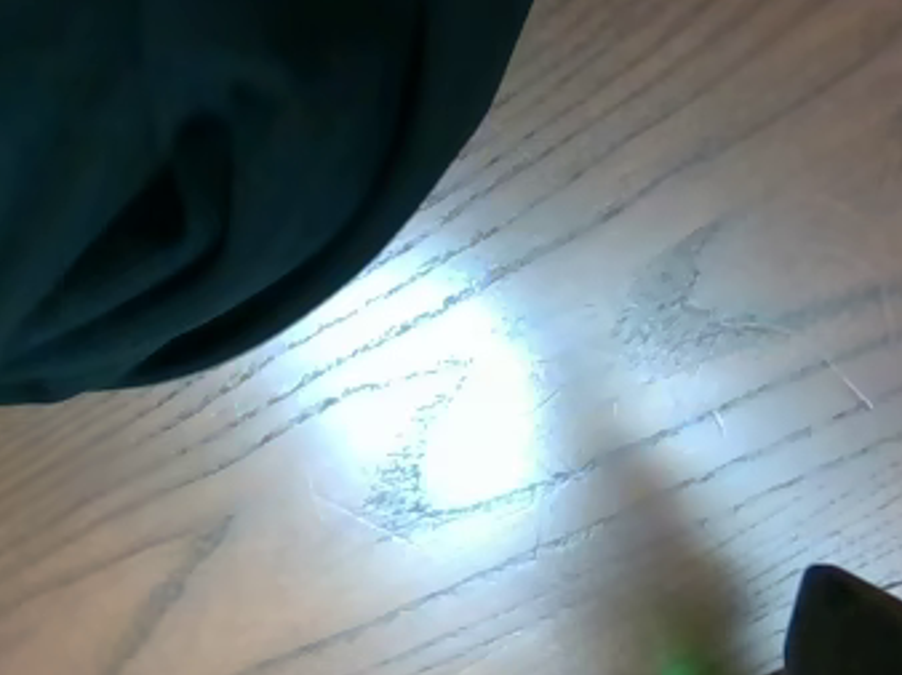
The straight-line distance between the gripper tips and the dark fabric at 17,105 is 16 cm.
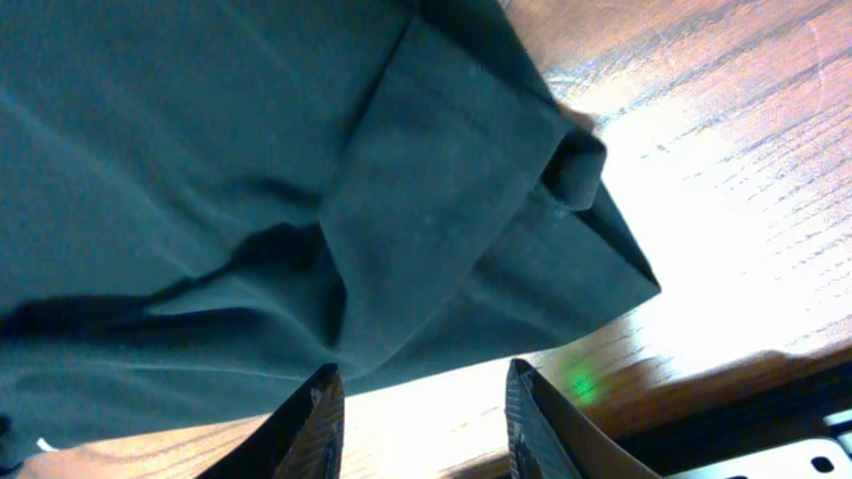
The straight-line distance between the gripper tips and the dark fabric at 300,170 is 12 cm.
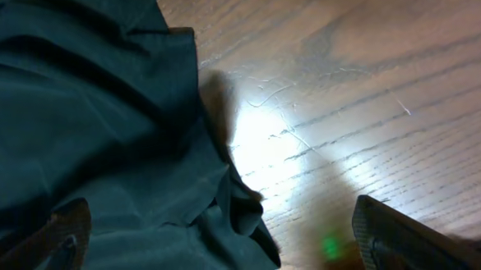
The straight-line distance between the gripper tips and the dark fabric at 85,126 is 16 cm.
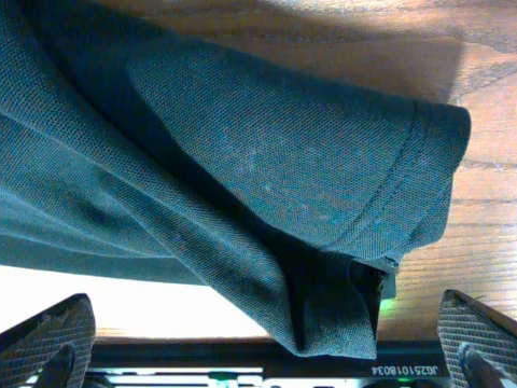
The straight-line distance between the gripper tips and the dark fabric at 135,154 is 7 cm.
